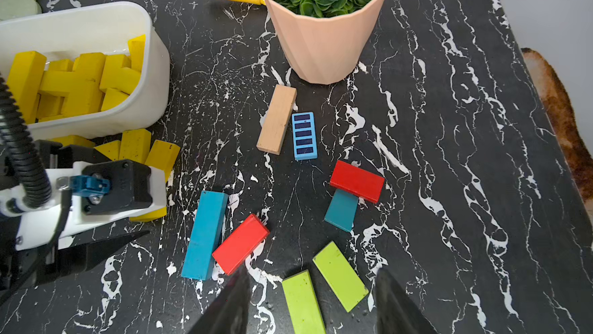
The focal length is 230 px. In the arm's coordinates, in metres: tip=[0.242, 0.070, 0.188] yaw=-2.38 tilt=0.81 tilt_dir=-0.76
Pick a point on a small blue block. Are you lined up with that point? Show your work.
Small blue block: pixel (211, 208)
Going straight down, the gripper lands at: (321, 255)
Gap right in the image ≈ -0.131 m
Gap up in the image ≈ 0.047 m
Image right, in the arm's axes = (cos(yaw), sin(yaw)) = (cos(-2.38), sin(-2.38)) = (-0.724, -0.690)
Image up, in the arm's axes = (-sin(yaw), cos(yaw)) = (0.690, -0.724)
Move = gap right · image right + gap up · image up = -0.131 · (-0.724, -0.690) + 0.047 · (0.690, -0.724) = (0.127, 0.056) m
Goal = tip + move = (0.242, 0.070) + (0.127, 0.056) = (0.369, 0.126) m
Distance to move = √(0.127² + 0.056²) = 0.139 m
Lined up (within 0.02 m)? 0.139 ≥ 0.02, so no
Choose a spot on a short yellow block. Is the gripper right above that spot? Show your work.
Short yellow block: pixel (135, 141)
Going straight down, the gripper lands at: (321, 255)
Gap right in the image ≈ -0.246 m
Gap up in the image ≈ 0.129 m
Image right, in the arm's axes = (cos(yaw), sin(yaw)) = (cos(-2.38), sin(-2.38)) = (-0.724, -0.690)
Image up, in the arm's axes = (-sin(yaw), cos(yaw)) = (0.690, -0.724)
Move = gap right · image right + gap up · image up = -0.246 · (-0.724, -0.690) + 0.129 · (0.690, -0.724) = (0.267, 0.076) m
Goal = tip + move = (0.242, 0.070) + (0.267, 0.076) = (0.509, 0.146) m
Distance to move = √(0.267² + 0.076²) = 0.278 m
Lined up (within 0.02 m)? 0.278 ≥ 0.02, so no
